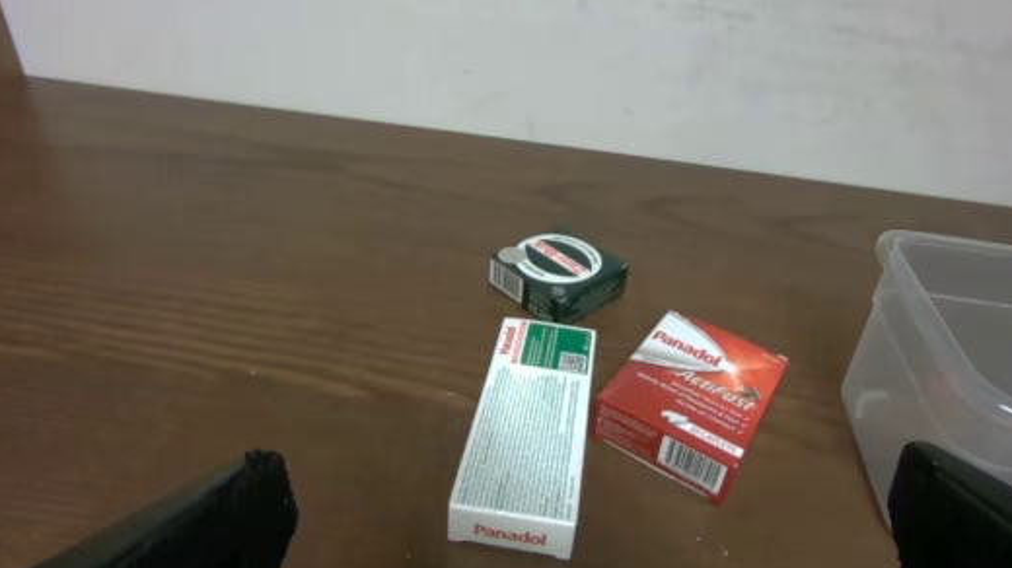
Q1. Am I right that the red Panadol box is wider than 3.7 inches? Return a boolean.
A1. false

